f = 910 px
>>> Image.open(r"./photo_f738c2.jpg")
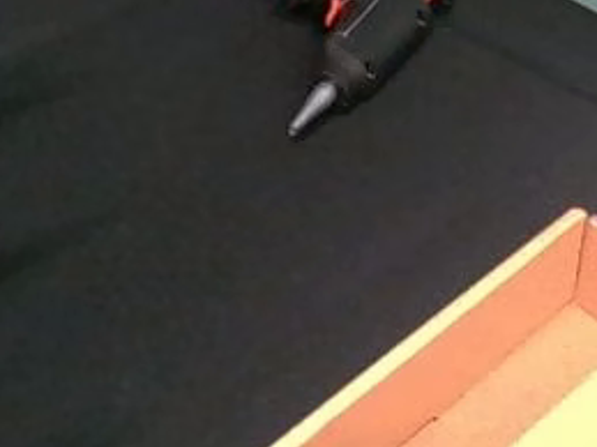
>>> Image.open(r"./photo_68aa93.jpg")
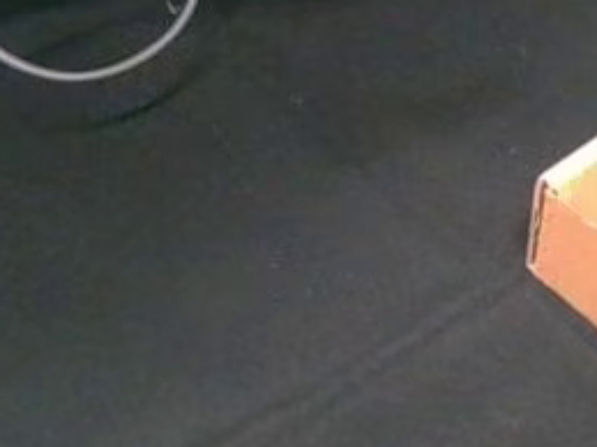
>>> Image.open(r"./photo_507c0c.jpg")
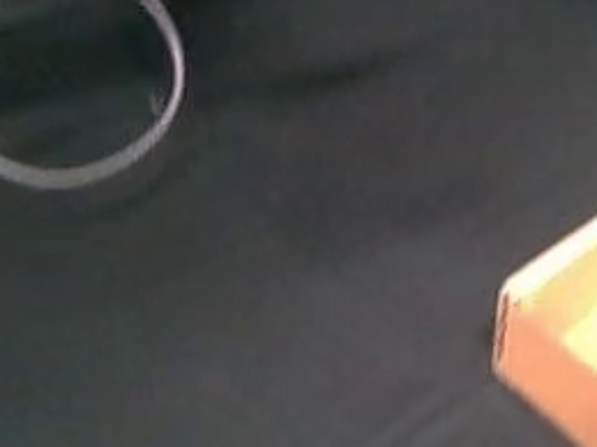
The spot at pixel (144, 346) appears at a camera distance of 30.0cm.
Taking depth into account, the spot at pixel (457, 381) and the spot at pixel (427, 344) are 1.7cm apart.
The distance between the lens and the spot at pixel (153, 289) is 31.7cm.
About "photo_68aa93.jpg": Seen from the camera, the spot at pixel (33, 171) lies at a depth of 32.2cm.
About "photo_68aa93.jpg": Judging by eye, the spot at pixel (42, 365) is 27.0cm from the camera.
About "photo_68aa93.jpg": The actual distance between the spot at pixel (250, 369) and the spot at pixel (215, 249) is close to 4.6cm.
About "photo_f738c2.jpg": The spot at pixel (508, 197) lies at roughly 33.6cm from the camera.
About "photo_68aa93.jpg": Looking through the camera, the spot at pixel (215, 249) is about 29.2cm away.
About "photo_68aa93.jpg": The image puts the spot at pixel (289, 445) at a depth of 24.6cm.
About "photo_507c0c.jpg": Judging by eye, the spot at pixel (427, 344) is 29.3cm from the camera.
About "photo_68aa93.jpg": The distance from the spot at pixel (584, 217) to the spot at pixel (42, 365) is 16.0cm.
